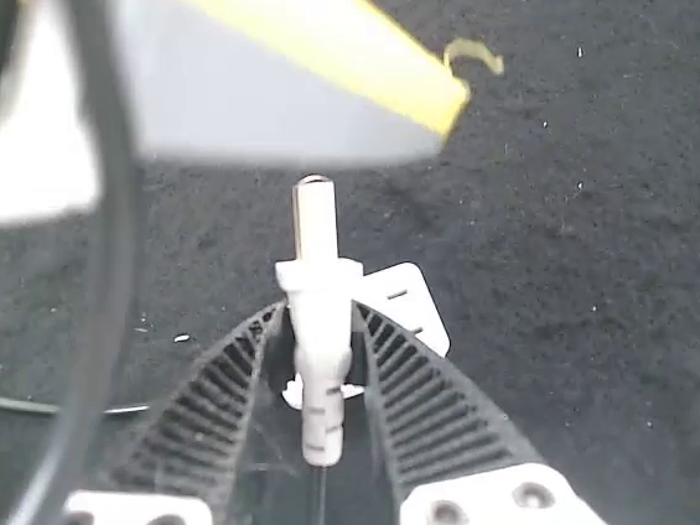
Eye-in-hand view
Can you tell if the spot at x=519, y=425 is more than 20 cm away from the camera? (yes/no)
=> no
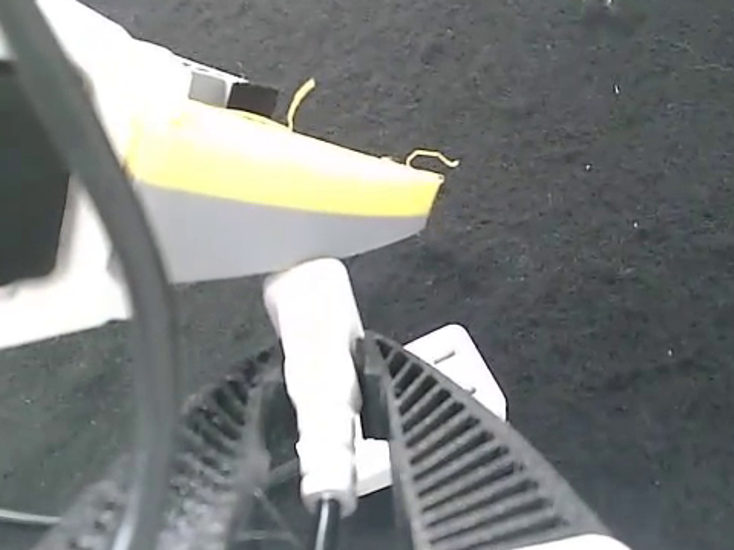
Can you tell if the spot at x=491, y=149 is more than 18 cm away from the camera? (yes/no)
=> yes
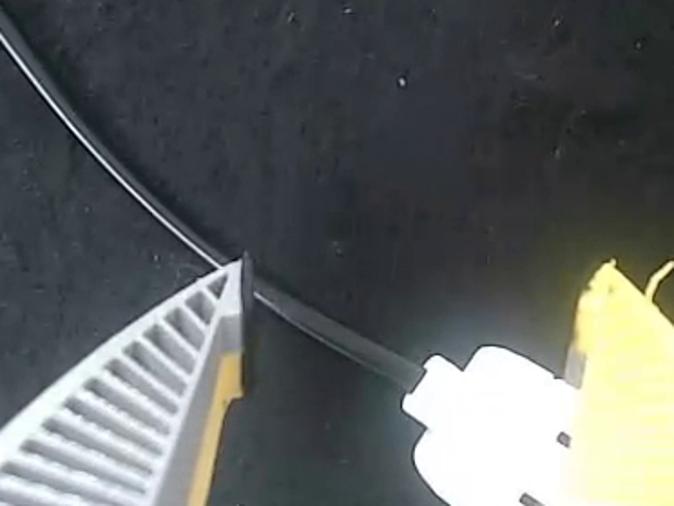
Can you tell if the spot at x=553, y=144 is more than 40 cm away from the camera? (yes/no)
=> no
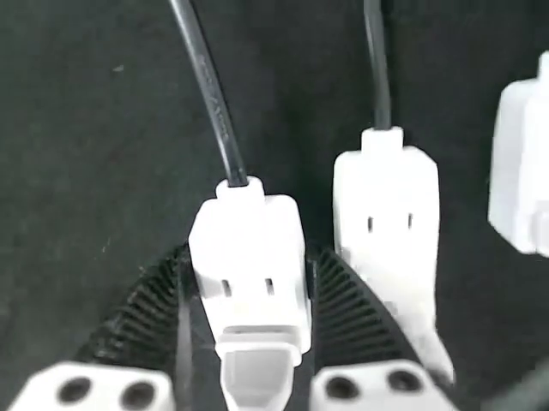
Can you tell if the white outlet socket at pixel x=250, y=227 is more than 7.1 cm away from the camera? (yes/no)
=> yes
